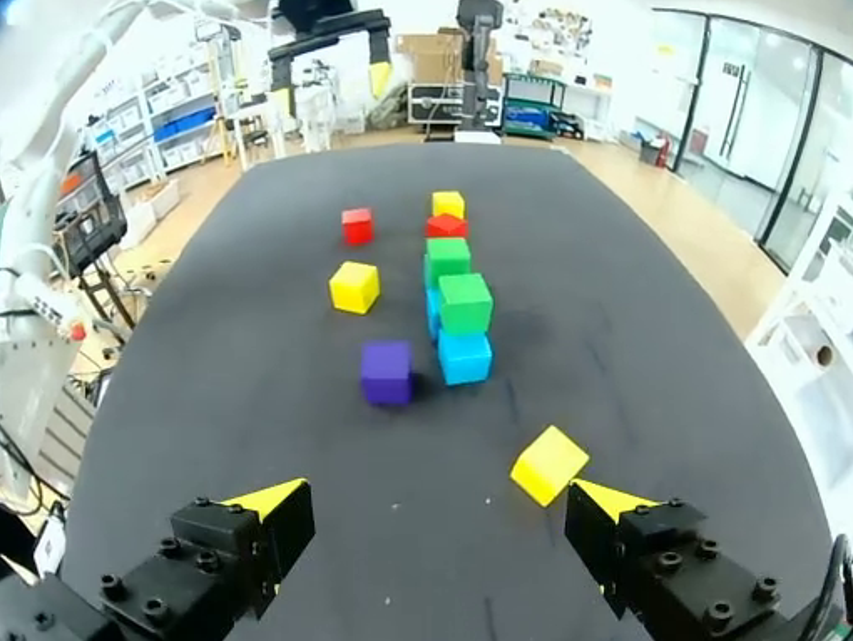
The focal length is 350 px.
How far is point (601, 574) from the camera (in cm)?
7.3
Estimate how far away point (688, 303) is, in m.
0.336
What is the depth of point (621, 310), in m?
0.317
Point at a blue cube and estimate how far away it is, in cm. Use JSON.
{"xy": [465, 355], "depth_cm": 23.2}
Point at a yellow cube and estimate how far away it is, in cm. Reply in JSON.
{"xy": [551, 461], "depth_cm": 18.4}
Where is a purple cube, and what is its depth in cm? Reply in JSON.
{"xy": [387, 360], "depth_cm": 22.4}
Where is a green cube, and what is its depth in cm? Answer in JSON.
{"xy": [465, 293], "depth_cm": 22.5}
